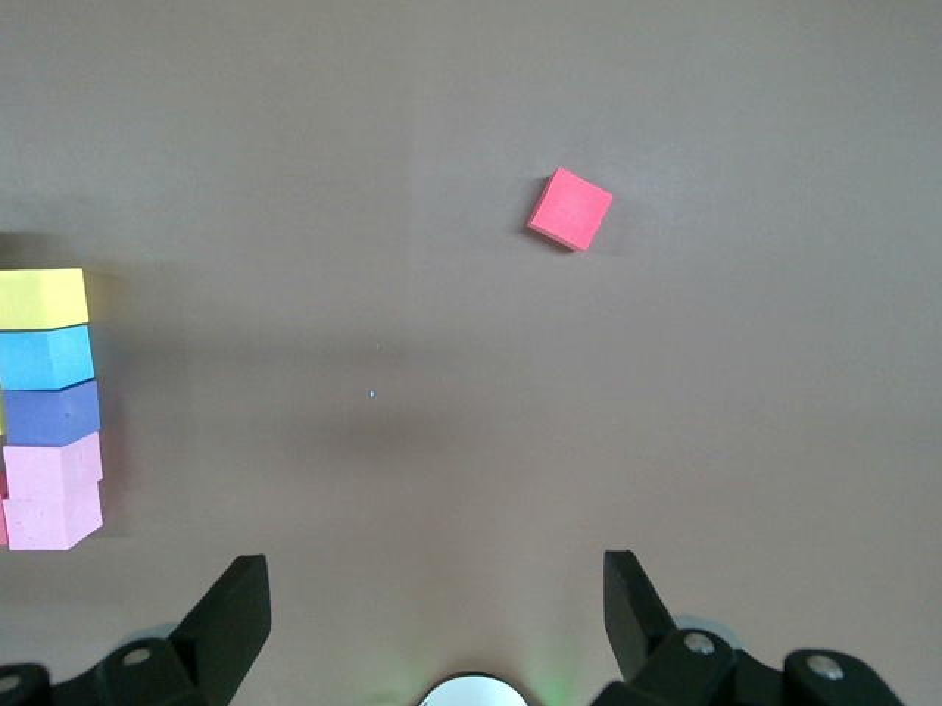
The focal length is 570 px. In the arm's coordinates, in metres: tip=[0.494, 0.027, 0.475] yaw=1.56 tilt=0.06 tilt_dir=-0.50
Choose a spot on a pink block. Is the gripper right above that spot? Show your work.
Pink block: at (570, 209)
Where the gripper would land: (471, 338)
Offset right in the picture ≈ 0.099 m
Offset up in the picture ≈ 0.133 m
Picture right, in the arm's axes = (cos(yaw), sin(yaw)) = (cos(1.56), sin(1.56)) = (0.011, 1.000)
Picture up, in the arm's axes = (-sin(yaw), cos(yaw)) = (-1.000, 0.011)
Move = offset right * picture right + offset up * picture up = 0.099 * (0.011, 1.000) + 0.133 * (-1.000, 0.011) = (-0.132, 0.100) m
Target = tip + move = (0.494, 0.027) + (-0.132, 0.100) = (0.362, 0.127) m
Length of the move = sqrt((-0.132)^2 + 0.100^2) = 0.166 m
Lined up (within 0.02 m)? 0.166 >= 0.02, so no
